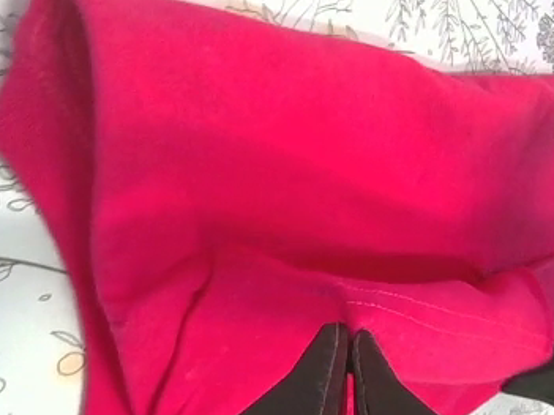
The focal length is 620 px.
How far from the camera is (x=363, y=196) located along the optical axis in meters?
0.250

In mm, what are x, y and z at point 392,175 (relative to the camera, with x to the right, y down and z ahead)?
(48, -13, 255)

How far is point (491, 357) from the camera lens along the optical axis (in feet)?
0.830

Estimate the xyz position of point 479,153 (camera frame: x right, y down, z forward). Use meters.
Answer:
(0.096, -0.026, 0.289)

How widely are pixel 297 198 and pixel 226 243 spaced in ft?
0.106

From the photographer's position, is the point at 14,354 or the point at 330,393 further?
the point at 14,354

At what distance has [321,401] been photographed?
0.093m

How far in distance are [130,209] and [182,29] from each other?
51 mm

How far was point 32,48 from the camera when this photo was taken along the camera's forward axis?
15.3 cm

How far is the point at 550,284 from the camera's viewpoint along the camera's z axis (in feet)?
1.372

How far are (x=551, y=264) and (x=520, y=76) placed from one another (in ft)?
0.550

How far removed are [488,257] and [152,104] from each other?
23.5 centimetres

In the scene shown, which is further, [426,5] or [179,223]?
[426,5]

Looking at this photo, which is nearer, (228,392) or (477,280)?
(228,392)

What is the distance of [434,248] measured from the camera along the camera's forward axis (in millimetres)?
301

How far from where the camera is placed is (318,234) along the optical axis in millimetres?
241

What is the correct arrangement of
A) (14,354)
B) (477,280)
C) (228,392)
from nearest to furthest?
(14,354) → (228,392) → (477,280)

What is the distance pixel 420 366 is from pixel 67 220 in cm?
13.6

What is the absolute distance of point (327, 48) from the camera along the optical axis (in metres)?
0.208

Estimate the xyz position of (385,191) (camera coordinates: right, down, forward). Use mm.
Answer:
(46, -6, 257)

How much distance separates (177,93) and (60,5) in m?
0.036

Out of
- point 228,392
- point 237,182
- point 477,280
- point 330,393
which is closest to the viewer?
point 330,393

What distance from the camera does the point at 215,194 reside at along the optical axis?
0.660 ft
